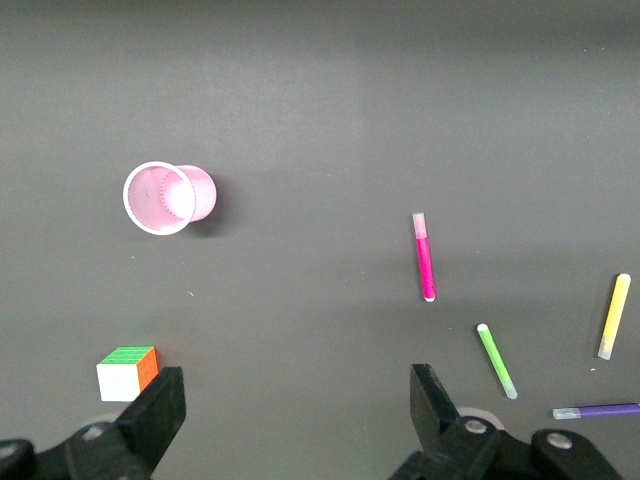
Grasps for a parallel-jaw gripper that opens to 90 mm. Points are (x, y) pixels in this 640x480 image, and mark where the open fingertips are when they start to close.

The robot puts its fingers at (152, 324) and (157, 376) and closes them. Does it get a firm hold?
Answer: No

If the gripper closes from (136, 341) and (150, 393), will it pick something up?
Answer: Yes

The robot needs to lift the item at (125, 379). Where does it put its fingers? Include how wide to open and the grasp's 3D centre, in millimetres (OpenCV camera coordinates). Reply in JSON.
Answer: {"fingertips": [[131, 397], [133, 345]], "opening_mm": 88, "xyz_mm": [-294, 197, 594]}

